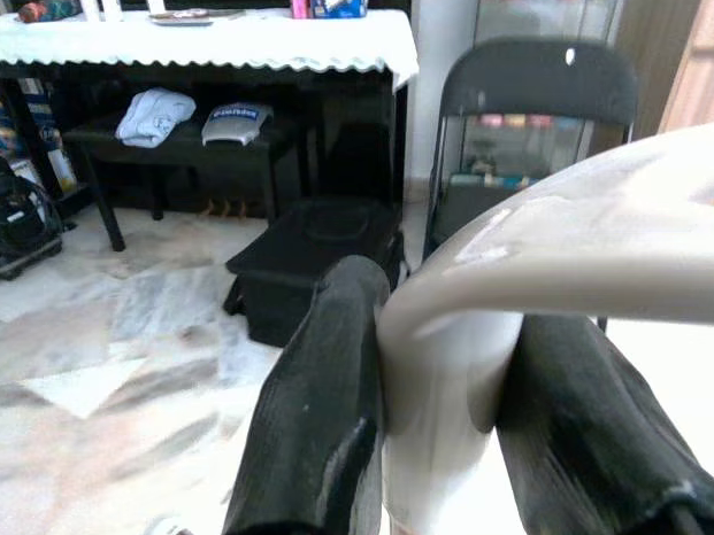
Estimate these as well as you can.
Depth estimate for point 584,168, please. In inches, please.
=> Approximately 2.5 inches.
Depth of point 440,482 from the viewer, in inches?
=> Approximately 3.4 inches.
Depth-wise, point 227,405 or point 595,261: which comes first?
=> Point 595,261.
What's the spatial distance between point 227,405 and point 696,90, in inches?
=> Approximately 53.3 inches.
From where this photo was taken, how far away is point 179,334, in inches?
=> Approximately 48.8 inches.
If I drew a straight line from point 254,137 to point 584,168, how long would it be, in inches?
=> Approximately 50.4 inches.
